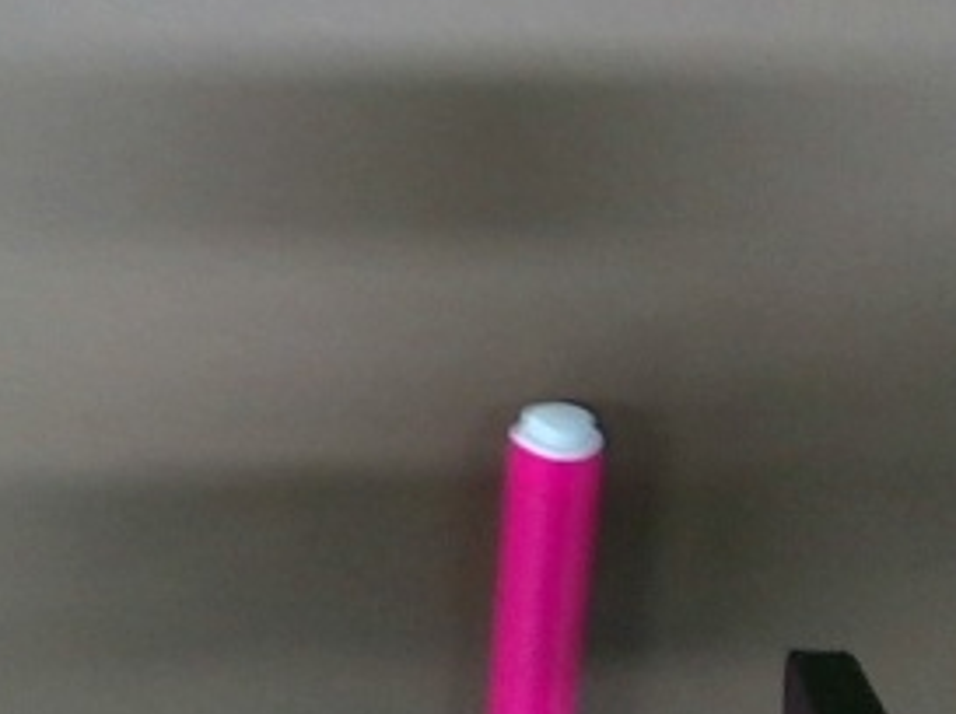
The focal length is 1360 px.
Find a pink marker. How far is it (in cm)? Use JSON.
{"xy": [551, 484], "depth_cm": 23.4}
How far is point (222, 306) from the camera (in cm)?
23.3
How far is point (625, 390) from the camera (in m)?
0.242
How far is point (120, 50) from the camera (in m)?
0.222
